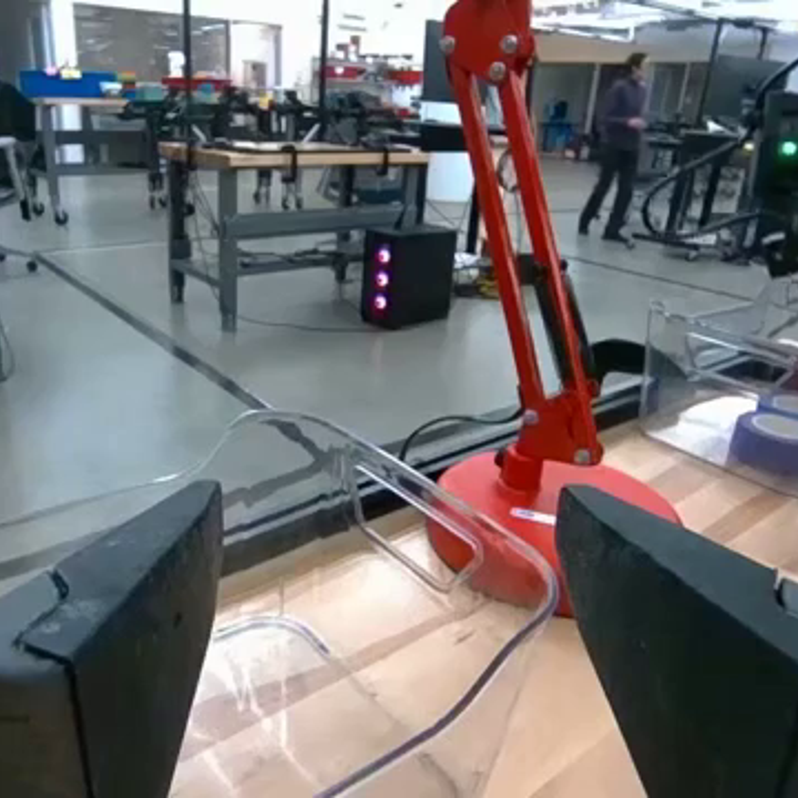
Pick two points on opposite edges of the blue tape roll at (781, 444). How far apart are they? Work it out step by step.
Real size ≈ 4.2 cm
Opposite edges: (771, 473), (790, 418)
Apparent size = √((790 - 771)² + (473 - 418)²) = 58 px
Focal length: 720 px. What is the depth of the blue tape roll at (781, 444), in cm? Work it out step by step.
Depth = focal length × real size / apparent size = 720 × 4.2 / 58 = 52.1 cm
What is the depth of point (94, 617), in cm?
6.5
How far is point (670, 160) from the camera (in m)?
4.70
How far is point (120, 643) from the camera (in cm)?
6.5
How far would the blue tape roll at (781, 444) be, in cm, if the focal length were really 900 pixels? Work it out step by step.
Depth = focal length × real size / apparent size = 900 × 4.2 / 58 = 65.2 cm
